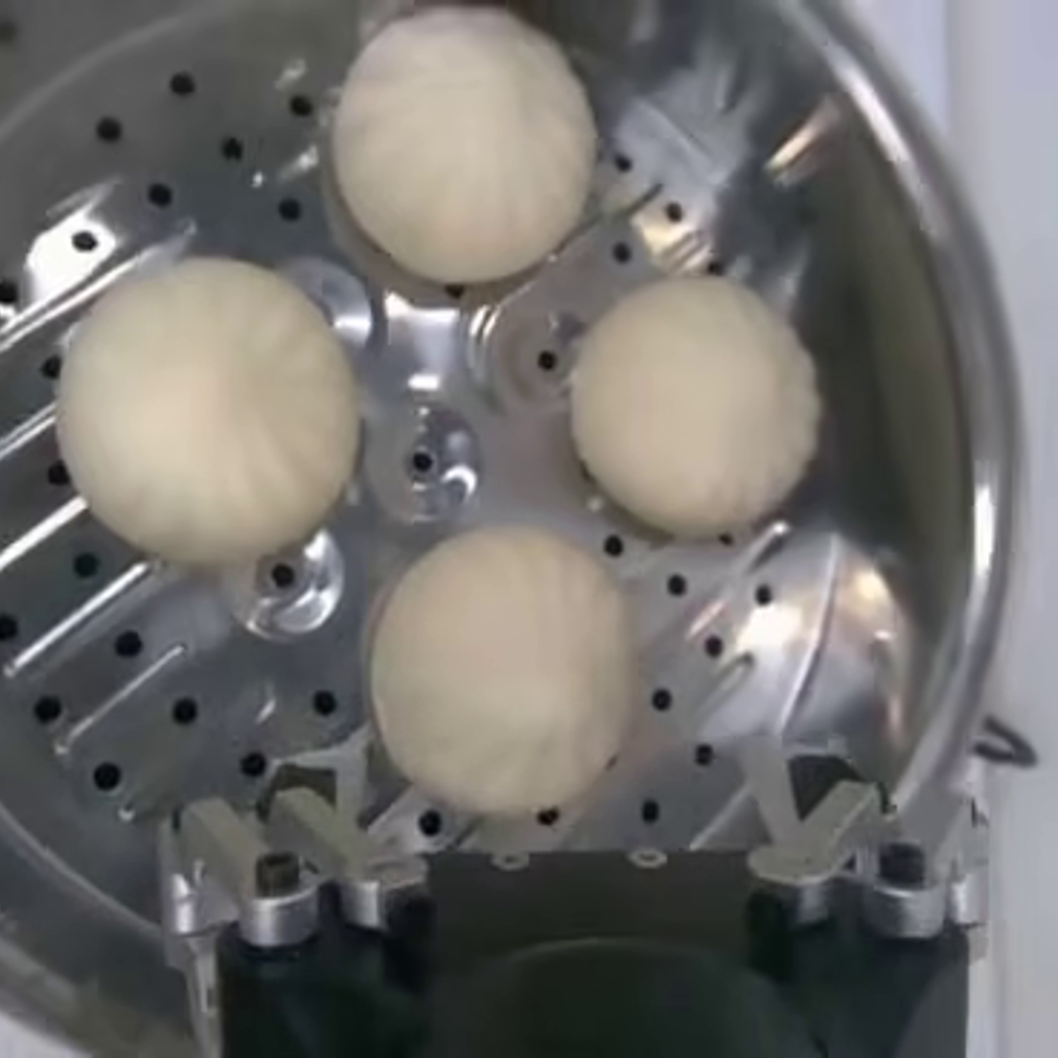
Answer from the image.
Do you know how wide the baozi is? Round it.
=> 3 in
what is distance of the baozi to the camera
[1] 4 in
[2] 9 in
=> 2
